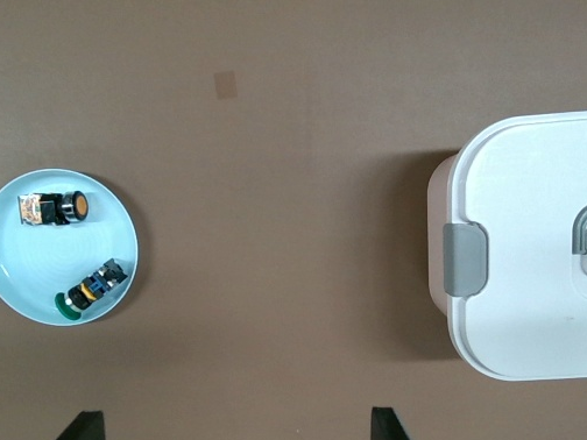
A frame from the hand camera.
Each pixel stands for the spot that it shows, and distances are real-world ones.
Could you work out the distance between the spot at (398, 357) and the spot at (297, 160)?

around 10.9 in

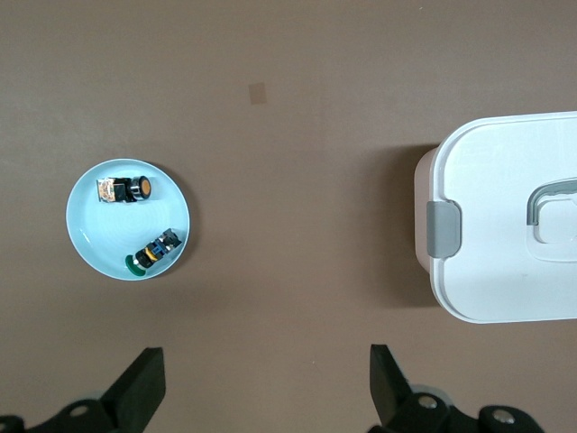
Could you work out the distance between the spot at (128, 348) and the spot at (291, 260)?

around 12.1 in

